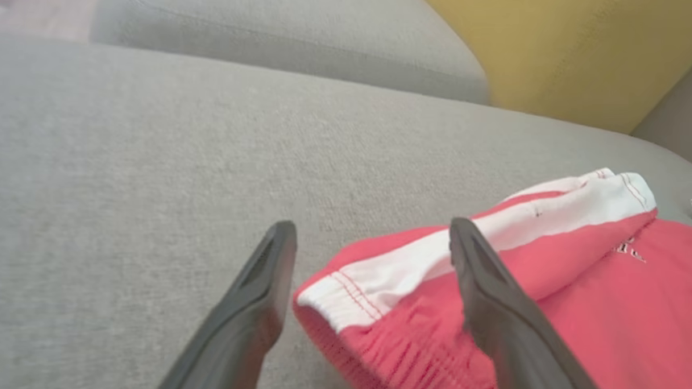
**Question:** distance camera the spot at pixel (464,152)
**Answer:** 30.5 cm.

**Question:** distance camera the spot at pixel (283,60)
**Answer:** 48.7 cm.

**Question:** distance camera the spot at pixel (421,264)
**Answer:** 13.9 cm.

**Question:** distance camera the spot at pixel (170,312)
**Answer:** 15.1 cm.

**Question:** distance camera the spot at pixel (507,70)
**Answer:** 65.9 cm.

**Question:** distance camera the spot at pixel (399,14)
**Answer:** 60.9 cm.

